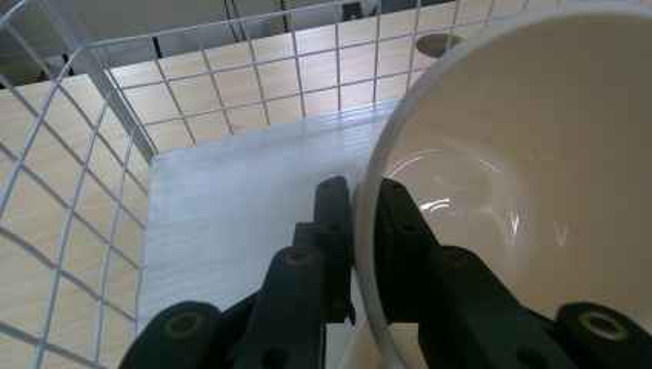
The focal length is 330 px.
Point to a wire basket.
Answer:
(94, 154)

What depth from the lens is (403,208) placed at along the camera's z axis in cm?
8.8

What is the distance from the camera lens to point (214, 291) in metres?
0.156

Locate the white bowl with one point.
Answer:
(529, 176)

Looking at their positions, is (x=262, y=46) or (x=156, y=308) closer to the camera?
(x=156, y=308)

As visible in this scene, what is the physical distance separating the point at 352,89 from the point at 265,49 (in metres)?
0.113

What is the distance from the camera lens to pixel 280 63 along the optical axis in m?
0.305

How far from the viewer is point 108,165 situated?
0.231 meters

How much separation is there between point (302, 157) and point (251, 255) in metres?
0.073

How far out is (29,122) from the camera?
27.1 cm

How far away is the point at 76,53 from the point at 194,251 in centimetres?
11.2

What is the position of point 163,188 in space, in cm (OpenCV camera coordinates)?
(-9.8, 0.2, 20.0)

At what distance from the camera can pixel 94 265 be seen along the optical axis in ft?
0.594

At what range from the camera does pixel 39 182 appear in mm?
116

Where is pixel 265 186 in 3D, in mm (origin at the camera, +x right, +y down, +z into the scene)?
(-36, 1, 198)

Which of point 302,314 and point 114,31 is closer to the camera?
point 302,314

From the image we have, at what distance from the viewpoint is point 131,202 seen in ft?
0.687

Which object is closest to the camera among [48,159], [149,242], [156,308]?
[156,308]

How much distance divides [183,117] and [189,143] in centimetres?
3.1
